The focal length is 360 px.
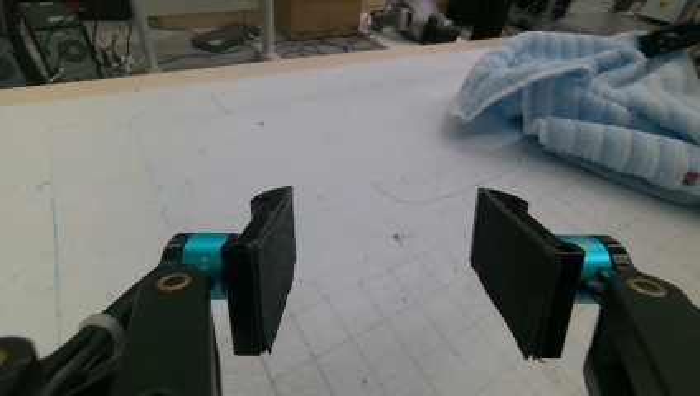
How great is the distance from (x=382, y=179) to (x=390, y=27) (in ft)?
7.96

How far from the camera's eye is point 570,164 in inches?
12.17

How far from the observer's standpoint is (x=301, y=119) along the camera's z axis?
0.31 metres

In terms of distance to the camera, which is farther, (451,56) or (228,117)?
(451,56)

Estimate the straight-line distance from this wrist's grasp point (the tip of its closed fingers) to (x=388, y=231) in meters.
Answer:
0.11

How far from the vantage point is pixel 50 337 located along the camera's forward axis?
0.15m

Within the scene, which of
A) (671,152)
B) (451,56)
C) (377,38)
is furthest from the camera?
(377,38)

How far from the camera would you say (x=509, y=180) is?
27.8 centimetres

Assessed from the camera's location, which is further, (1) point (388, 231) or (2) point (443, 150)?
(2) point (443, 150)

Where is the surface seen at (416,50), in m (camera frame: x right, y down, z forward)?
(0.099, -0.220, 0.532)

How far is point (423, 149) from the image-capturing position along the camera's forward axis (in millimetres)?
299

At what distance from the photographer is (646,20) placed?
10.956ft

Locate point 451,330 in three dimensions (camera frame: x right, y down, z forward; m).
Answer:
(0.050, 0.066, 0.176)

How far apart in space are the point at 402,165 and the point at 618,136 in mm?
164

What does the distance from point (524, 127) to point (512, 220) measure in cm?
27.3

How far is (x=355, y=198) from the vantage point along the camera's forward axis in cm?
24.3

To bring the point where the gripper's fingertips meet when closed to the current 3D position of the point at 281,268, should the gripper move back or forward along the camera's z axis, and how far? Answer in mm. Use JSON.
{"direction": "back", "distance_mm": 25}

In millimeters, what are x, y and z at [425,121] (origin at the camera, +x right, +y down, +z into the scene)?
(70, -72, 337)

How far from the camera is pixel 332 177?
257mm

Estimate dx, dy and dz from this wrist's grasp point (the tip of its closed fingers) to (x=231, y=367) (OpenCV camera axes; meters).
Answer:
(-0.060, 0.065, 0.038)

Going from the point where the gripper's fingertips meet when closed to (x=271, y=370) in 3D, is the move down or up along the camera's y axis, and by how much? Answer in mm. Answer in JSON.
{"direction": "down", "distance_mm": 66}

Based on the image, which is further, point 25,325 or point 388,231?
point 388,231

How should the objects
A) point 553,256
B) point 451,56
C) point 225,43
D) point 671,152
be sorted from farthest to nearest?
point 225,43 → point 451,56 → point 671,152 → point 553,256

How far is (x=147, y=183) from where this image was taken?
0.756 ft

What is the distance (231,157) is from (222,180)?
0.090 ft

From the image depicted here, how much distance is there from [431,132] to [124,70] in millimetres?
1803

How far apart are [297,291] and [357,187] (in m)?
0.09
